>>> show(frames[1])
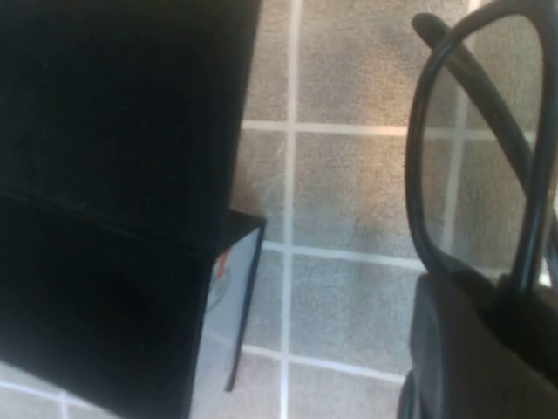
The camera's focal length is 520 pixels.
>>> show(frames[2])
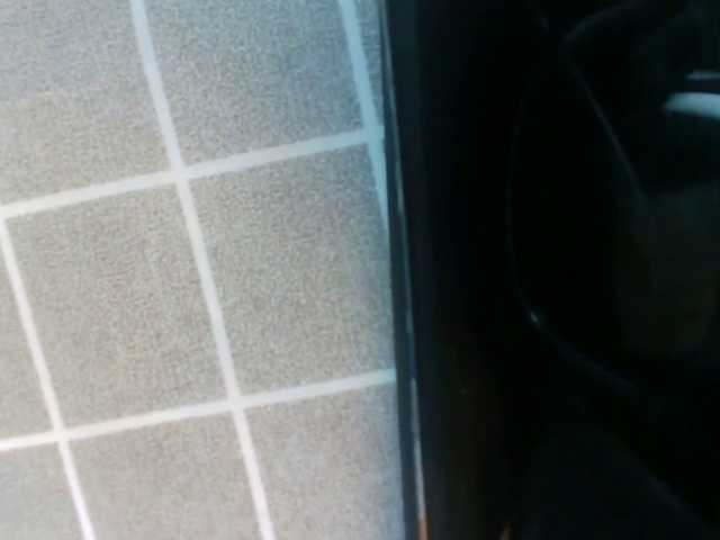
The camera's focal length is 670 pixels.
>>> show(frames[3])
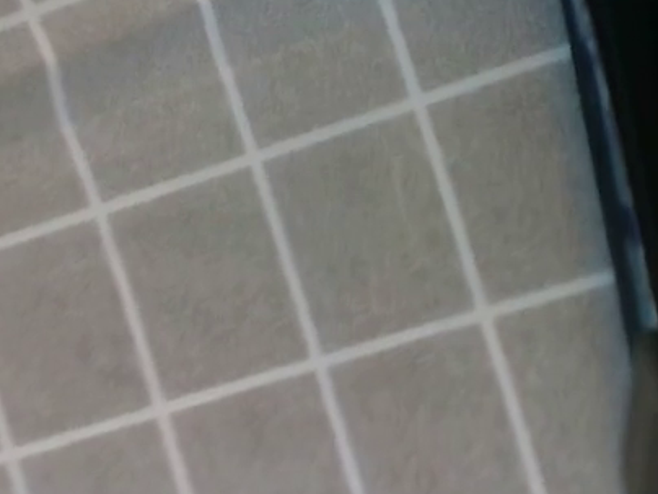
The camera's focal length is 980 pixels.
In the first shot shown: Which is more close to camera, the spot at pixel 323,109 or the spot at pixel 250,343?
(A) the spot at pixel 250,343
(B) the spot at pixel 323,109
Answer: B
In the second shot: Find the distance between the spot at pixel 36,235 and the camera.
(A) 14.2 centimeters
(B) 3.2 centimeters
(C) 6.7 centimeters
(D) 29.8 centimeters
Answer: A
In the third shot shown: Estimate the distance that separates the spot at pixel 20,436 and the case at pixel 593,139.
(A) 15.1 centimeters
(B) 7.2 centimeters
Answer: A
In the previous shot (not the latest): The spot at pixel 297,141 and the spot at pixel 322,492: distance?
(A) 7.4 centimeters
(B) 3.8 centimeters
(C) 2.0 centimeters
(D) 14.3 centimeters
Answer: A
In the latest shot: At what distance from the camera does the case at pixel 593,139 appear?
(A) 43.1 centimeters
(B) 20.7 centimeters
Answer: B
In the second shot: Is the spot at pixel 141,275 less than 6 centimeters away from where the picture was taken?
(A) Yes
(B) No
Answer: B
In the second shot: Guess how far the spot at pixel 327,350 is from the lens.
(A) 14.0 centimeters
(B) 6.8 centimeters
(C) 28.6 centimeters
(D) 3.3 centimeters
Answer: A
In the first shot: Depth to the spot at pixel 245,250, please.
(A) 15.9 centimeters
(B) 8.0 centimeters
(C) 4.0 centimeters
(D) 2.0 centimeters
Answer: A
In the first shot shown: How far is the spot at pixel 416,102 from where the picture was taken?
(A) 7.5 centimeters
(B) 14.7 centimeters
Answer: B
